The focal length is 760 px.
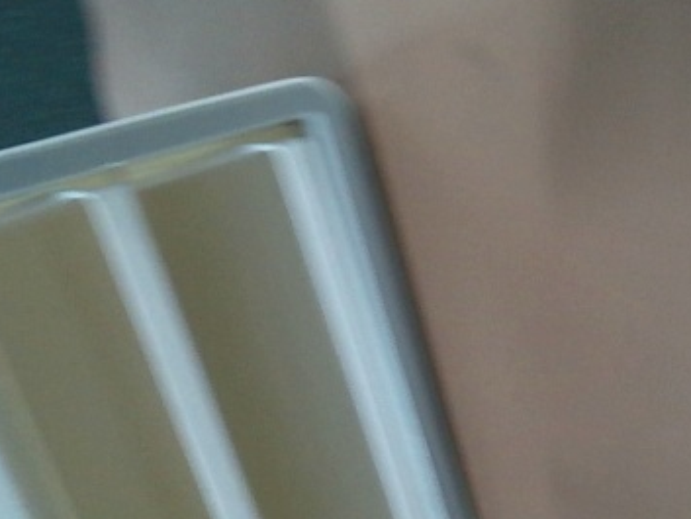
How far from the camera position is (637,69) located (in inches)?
6.50

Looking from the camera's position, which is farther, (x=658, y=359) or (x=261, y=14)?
(x=261, y=14)

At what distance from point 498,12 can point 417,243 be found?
0.316ft

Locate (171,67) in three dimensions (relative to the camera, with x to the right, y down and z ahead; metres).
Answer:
(-0.098, -0.108, 0.460)

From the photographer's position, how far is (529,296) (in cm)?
22.6

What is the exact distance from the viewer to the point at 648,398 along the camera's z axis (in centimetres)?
19.1

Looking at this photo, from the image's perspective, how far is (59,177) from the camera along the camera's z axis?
242mm

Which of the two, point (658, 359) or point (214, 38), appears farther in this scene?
point (214, 38)

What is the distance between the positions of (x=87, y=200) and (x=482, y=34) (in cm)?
13.1

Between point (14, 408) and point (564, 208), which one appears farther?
point (14, 408)

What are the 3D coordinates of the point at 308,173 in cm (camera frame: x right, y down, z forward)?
(-1.3, -3.1, 28.6)

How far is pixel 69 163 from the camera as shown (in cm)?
24.3

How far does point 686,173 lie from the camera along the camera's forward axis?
0.161 metres

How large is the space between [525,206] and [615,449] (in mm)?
75

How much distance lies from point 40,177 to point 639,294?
0.575ft

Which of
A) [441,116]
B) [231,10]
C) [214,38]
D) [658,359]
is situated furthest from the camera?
[214,38]

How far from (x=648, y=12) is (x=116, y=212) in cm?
17.1

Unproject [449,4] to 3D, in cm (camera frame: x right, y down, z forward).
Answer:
(3.0, -7.1, 21.8)

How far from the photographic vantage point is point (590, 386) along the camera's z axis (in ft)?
0.695

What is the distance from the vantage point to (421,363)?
0.302 metres

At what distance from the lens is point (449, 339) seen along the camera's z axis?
278 mm

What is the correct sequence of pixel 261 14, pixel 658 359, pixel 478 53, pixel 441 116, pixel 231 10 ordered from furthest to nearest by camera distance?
pixel 231 10, pixel 261 14, pixel 441 116, pixel 478 53, pixel 658 359

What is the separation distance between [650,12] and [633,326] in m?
0.076
